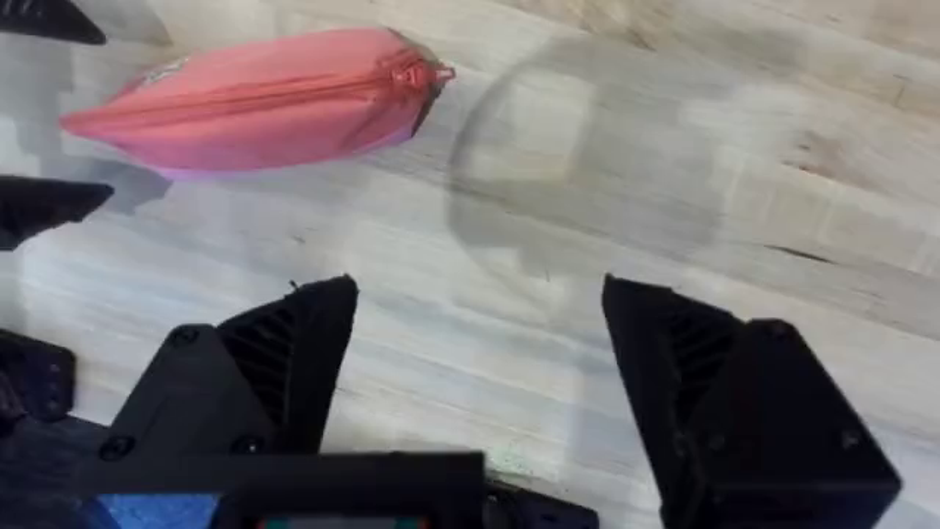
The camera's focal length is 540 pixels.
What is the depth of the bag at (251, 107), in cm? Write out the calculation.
Actual size: about 23.9 cm
Endpoints: (84, 136), (453, 73)
Size in the image = sqrt((453 - 84)^2 + (136 - 73)^2) = 374 px
Depth = focal length * actual size / size in the image = 540 * 23.9 / 374 = 34.5 cm
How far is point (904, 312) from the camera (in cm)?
41.0
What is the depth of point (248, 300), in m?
0.46
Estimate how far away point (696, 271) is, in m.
0.41
